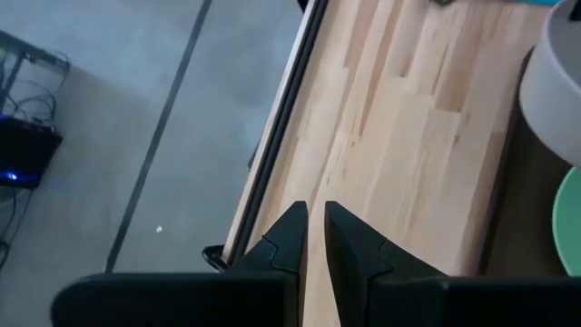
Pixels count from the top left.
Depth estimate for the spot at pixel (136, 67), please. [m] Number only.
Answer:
2.155
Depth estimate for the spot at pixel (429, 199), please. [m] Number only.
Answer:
0.438
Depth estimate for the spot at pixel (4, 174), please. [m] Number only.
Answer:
2.065
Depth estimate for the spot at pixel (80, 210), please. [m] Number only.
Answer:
2.049
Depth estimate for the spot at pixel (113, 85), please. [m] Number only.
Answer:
2.208
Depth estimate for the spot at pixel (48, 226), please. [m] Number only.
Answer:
2.145
